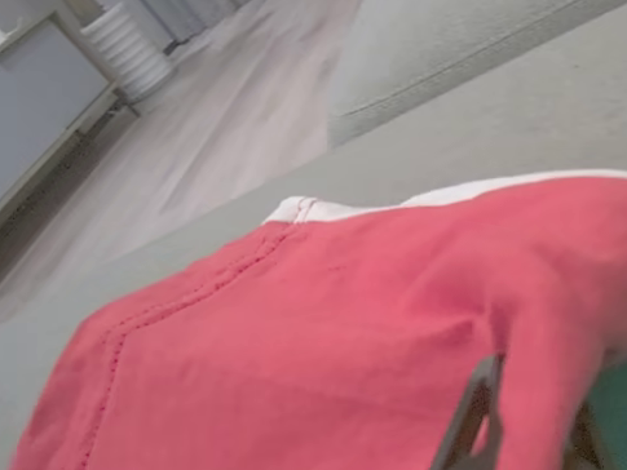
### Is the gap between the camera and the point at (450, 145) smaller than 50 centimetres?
yes

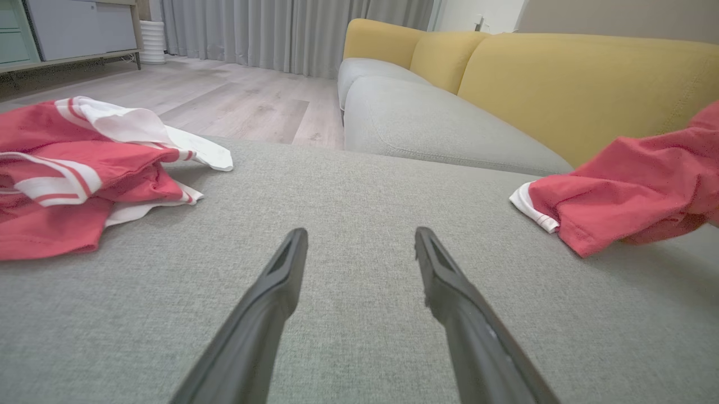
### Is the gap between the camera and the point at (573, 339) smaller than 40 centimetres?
yes

